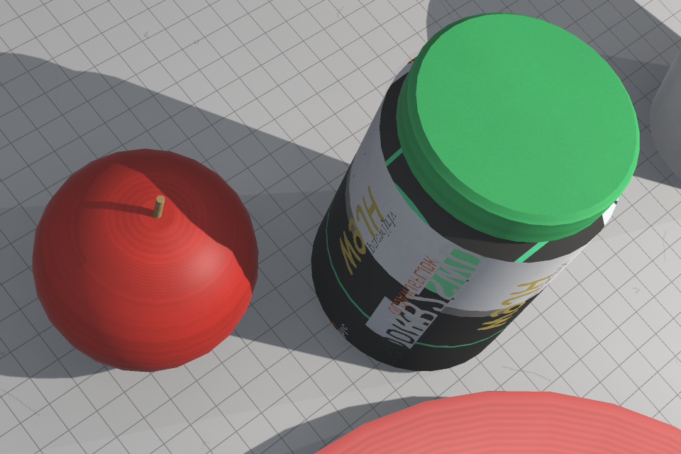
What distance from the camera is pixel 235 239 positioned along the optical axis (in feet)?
1.21

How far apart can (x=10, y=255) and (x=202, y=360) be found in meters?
0.07

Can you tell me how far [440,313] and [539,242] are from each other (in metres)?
0.05

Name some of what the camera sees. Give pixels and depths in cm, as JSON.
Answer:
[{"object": "jar", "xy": [472, 189], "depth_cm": 32.2}]

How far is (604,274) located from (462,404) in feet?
0.31

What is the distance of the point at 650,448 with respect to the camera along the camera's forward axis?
41.5 cm

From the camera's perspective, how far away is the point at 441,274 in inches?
13.91

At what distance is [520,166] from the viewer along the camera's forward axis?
12.96 inches

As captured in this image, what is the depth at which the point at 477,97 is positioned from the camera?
0.34 m

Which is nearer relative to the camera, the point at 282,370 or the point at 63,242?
the point at 63,242

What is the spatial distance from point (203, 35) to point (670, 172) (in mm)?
197

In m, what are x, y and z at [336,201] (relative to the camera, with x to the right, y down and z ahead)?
(-0.001, -0.009, 0.399)

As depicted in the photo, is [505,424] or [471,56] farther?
[505,424]

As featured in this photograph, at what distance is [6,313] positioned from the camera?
0.40 meters

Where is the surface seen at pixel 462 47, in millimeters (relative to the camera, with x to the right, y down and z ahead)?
(35, -51, 343)

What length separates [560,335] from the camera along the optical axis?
1.467 ft

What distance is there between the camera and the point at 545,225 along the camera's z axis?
1.068 ft

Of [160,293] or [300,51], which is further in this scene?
[300,51]
